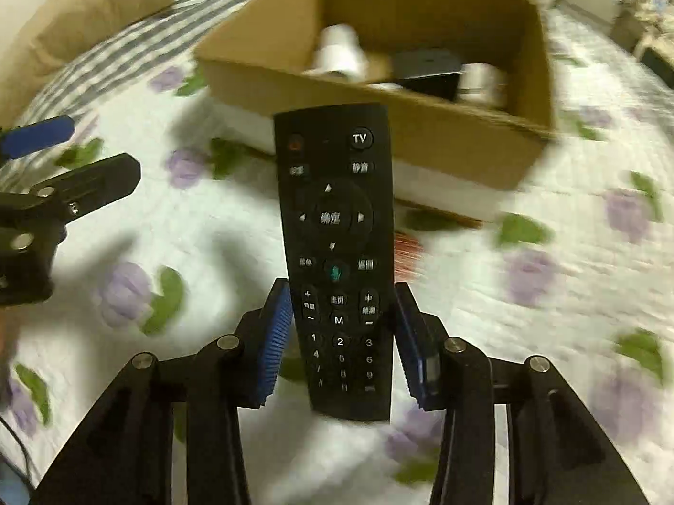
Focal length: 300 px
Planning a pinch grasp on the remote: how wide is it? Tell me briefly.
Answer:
Looks like 40 millimetres.
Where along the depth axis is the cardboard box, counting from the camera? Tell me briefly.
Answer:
Depth: 143 millimetres.
